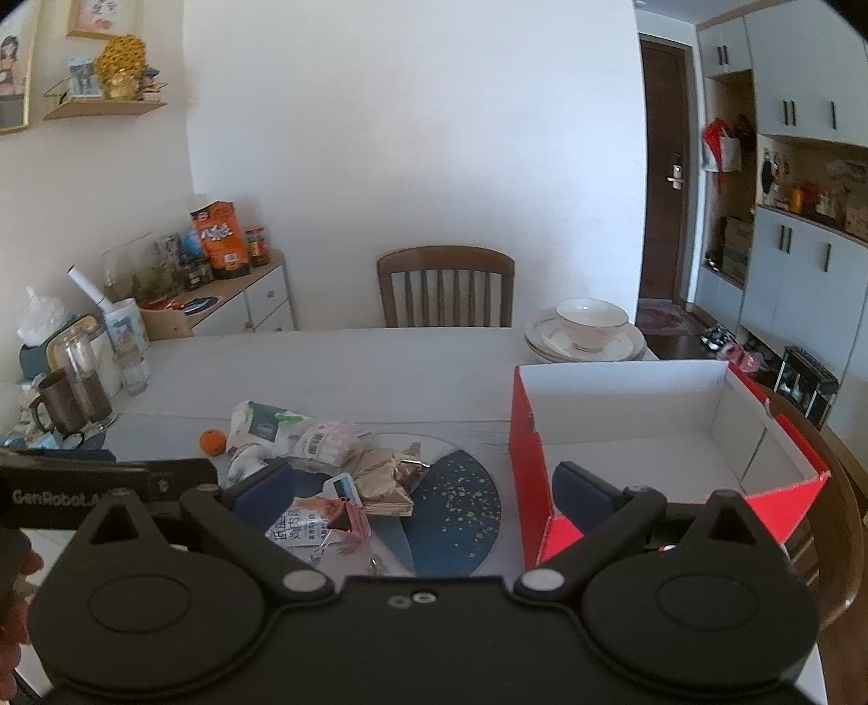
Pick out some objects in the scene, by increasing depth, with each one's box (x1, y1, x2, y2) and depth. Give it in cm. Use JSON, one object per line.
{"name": "round blue placemat", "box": [401, 451, 501, 578], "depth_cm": 36.6}
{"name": "brown snack bag", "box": [350, 445, 428, 517], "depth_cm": 37.9}
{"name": "red and white box", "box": [509, 360, 829, 568], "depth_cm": 43.1}
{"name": "orange fruit", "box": [199, 429, 227, 456], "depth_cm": 45.9}
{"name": "clear glass bottle", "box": [58, 329, 118, 431], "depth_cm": 52.2}
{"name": "white bowl", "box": [556, 298, 629, 352], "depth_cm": 58.1}
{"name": "white plate", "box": [525, 309, 646, 362], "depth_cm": 61.0}
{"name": "orange snack pouch", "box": [191, 201, 250, 279], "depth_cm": 112.7}
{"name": "wooden chair", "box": [377, 246, 515, 328], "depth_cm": 128.9}

